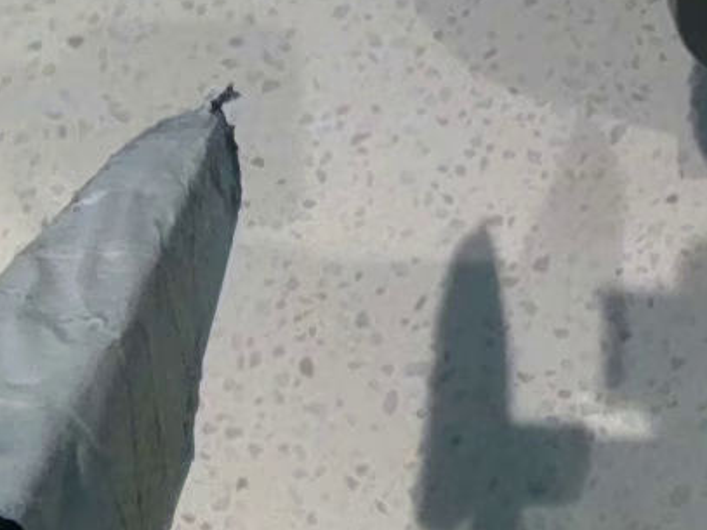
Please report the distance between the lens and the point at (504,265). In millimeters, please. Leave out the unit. 274
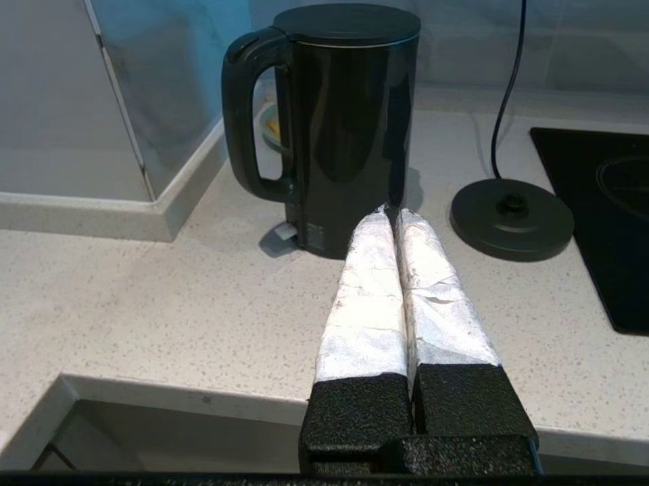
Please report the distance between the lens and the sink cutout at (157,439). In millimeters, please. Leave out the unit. 481
